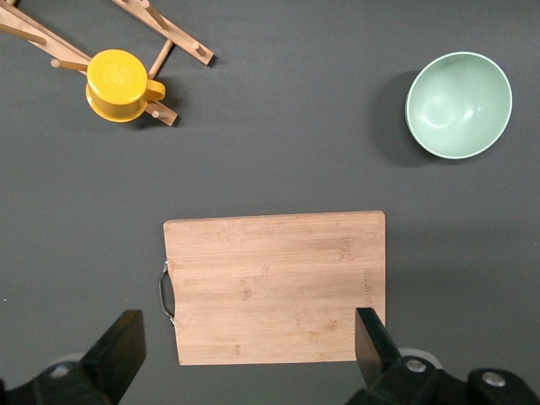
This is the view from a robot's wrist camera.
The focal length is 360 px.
(1) Return the name of the smaller real object: the green bowl seen at (460, 99) or the cutting board seen at (269, 289).
Solution: The green bowl.
(2) Going by the image alone, is the green bowl seen at (460, 99) on the right or the left of the cutting board seen at (269, 289)?
Solution: Right.
(3) The cutting board seen at (269, 289) doesn't move. Which direction in the frame, up or down, does the green bowl seen at (460, 99) have to travel to reach it?
Solution: Down.
